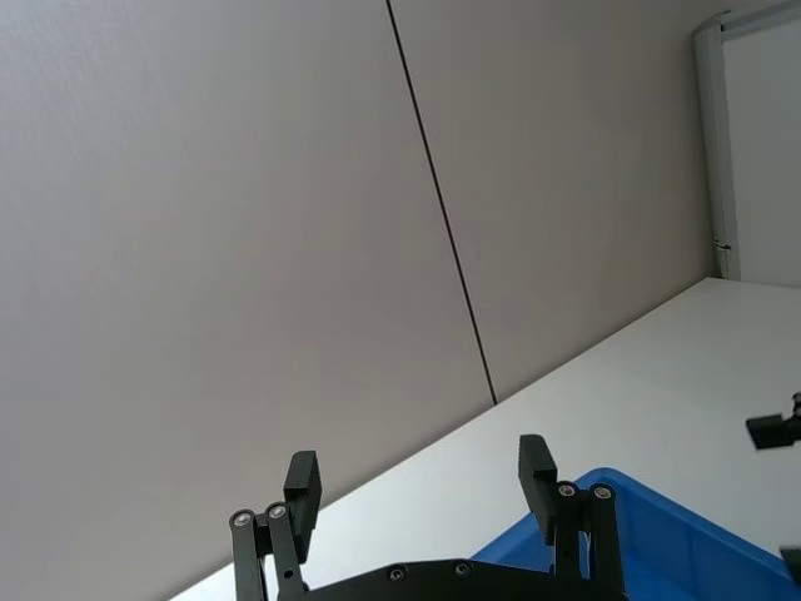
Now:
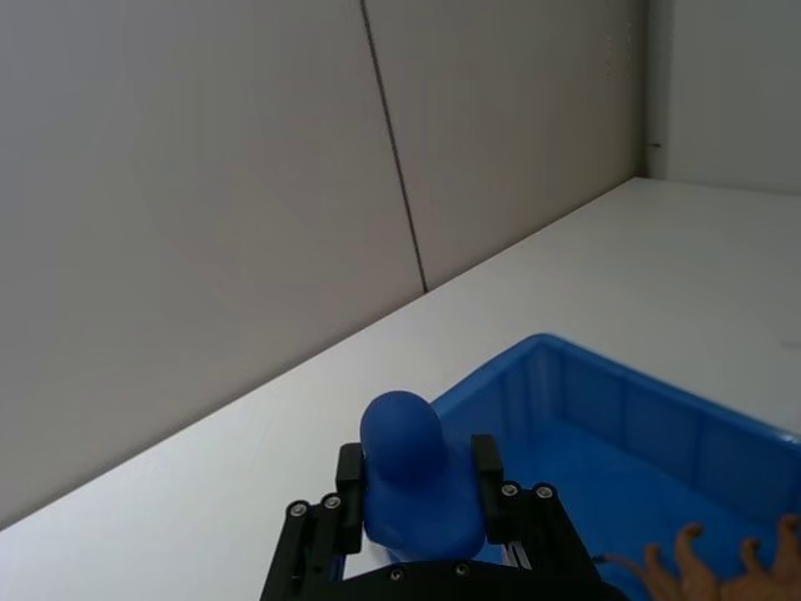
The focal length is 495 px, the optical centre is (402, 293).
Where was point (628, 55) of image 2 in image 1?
[686, 165]
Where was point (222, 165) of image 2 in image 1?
[309, 304]
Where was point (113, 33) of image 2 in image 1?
[227, 209]
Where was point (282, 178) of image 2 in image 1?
[359, 310]
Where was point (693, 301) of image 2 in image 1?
hidden
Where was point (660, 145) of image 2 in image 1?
[729, 247]
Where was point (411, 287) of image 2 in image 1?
[480, 400]
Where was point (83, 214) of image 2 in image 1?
[196, 354]
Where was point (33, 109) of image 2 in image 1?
[165, 274]
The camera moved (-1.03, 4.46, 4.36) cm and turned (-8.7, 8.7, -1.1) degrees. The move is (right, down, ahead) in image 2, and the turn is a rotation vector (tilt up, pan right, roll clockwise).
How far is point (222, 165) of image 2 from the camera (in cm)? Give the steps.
In image 1: (309, 304)
Lens distortion: small
With the camera's turn undone = (309, 304) rotated by (8.7, -8.7, 1.1) degrees = (227, 225)
Shift in y = 225 − 165 = 60 px
Pixels from centre = 225 − 293 = -68 px
Depth = (focal length × move down − pixels from centre × move ahead) / shift = (495 × 4.46 − (-68) × 4.36) / 60 = (2207.7 − (-296.48)) / 60 = 2504.18 / 60 = 41.7 cm
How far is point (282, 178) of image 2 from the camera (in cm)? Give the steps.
In image 1: (359, 310)
Lens distortion: small
With the camera's turn undone = (359, 310) rotated by (8.7, -8.7, 1.1) degrees = (281, 232)
Shift in y = 232 − 178 = 54 px
Pixels from centre = 232 − 293 = -61 px
Depth = (focal length × move down − pixels from centre × move ahead) / shift = (495 × 4.46 − (-61) × 4.36) / 54 = (2207.7 − (-265.96)) / 54 = 2473.66 / 54 = 45.8 cm
